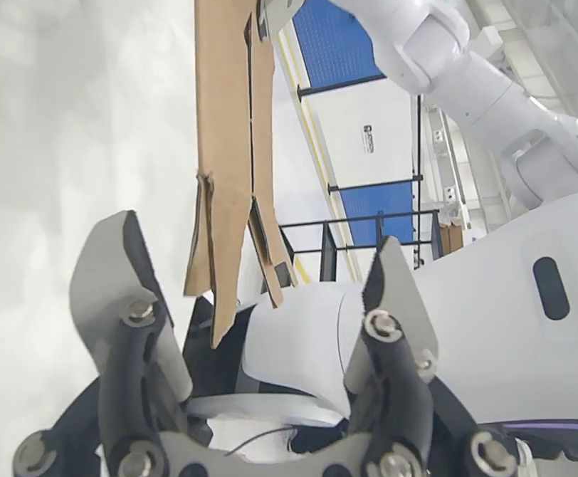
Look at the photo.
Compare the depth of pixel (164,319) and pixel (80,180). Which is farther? Pixel (80,180) sits farther back.
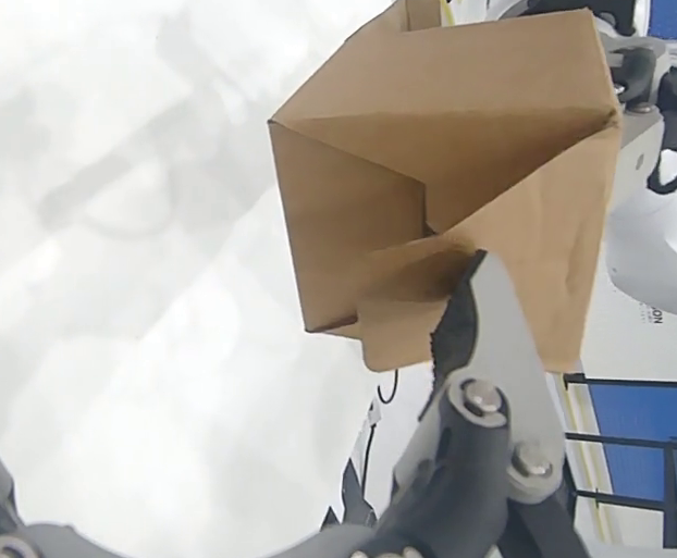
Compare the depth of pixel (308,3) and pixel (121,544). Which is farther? Pixel (308,3) sits farther back.
